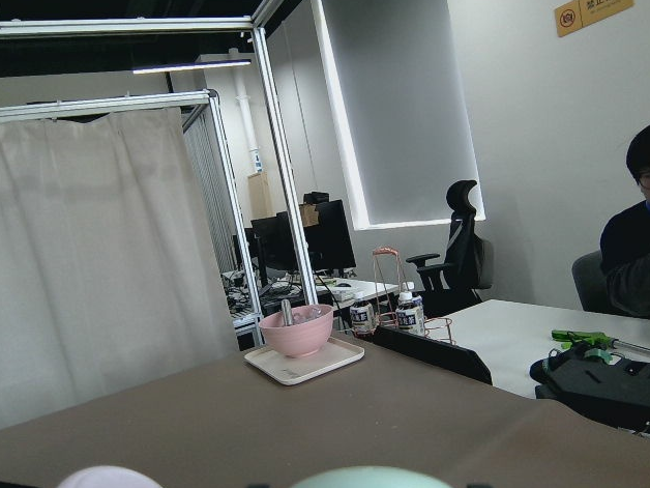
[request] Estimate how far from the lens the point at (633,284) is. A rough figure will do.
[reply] about 110cm
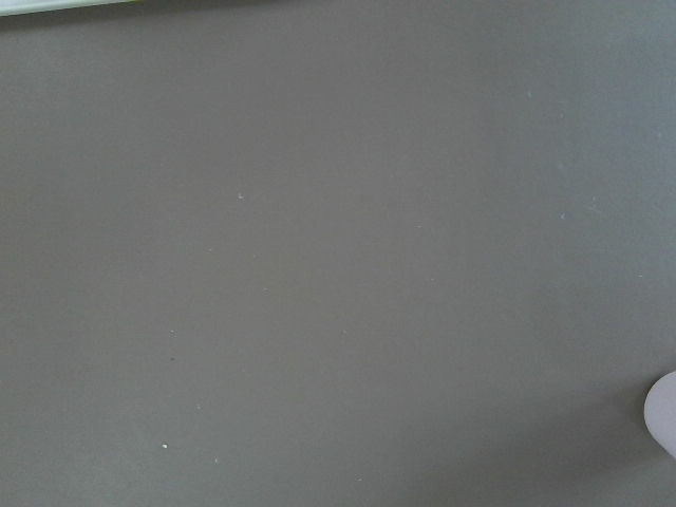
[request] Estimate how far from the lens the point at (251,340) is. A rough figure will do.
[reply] about 34cm
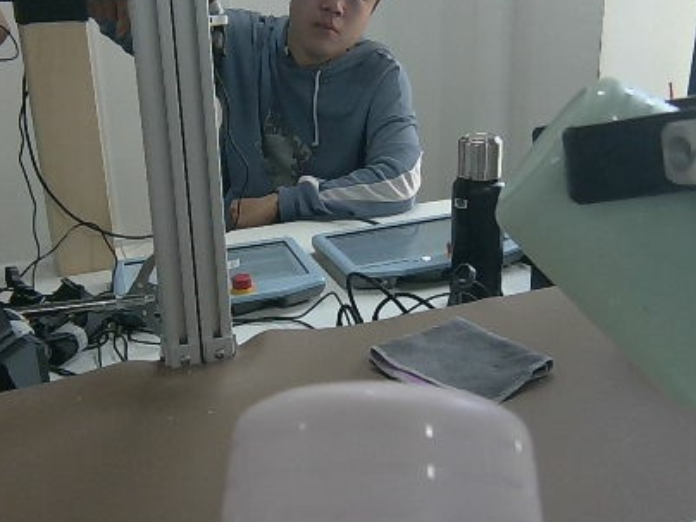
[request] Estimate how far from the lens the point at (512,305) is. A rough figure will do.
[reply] about 88cm
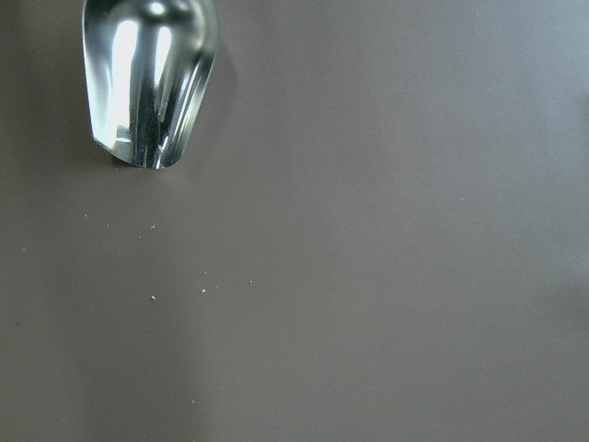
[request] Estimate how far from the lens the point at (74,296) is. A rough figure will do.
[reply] about 33cm
